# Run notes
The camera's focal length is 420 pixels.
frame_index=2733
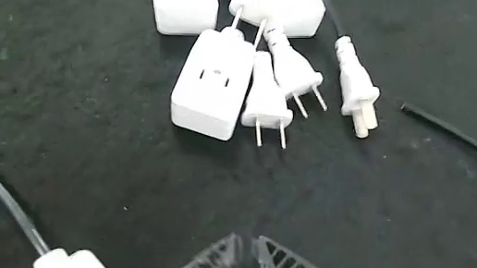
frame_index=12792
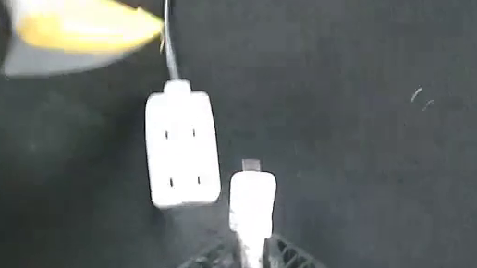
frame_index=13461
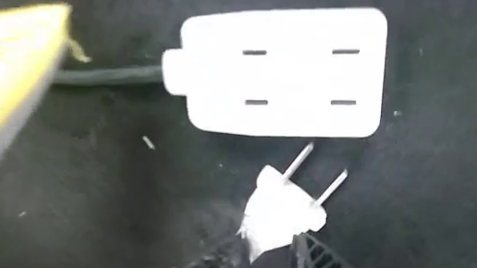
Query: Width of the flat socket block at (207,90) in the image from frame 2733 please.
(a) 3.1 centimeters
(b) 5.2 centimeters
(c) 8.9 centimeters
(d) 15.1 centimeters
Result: a
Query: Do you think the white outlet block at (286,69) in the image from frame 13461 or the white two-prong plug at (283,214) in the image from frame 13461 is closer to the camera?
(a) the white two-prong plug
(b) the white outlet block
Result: b
